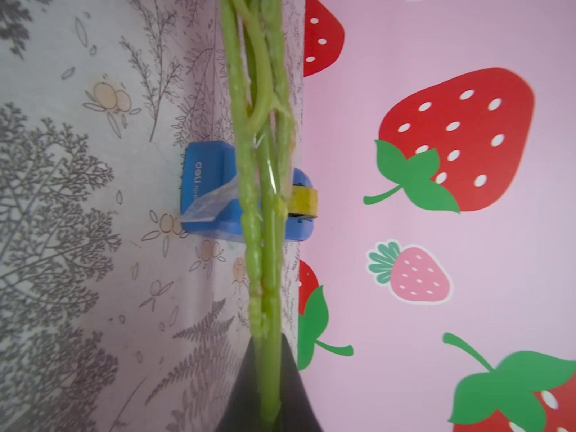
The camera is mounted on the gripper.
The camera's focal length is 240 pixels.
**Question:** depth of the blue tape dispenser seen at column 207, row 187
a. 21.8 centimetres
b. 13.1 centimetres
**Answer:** b. 13.1 centimetres

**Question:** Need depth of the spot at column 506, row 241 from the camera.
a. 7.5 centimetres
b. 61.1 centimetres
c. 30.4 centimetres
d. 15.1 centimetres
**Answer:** c. 30.4 centimetres

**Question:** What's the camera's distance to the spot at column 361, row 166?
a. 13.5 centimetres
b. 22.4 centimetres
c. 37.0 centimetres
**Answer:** c. 37.0 centimetres

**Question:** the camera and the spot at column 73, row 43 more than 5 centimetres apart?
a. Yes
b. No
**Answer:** a. Yes

